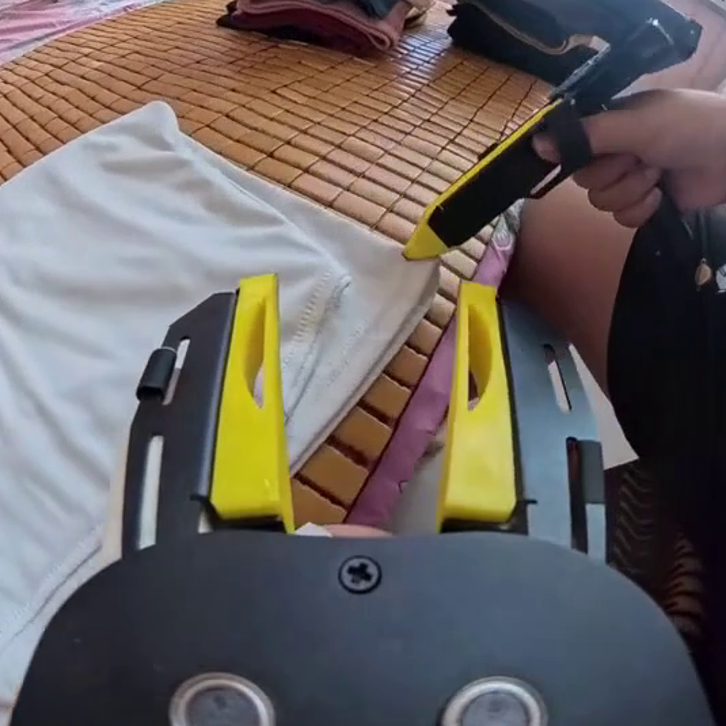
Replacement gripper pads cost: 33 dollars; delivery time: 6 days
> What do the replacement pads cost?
33 dollars
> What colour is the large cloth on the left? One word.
White
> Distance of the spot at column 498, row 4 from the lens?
The camera is 15.1in from the spot at column 498, row 4.
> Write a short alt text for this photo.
Handheld grippers are held near a pale folded cloth on a tiled mat.
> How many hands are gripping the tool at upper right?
One hand
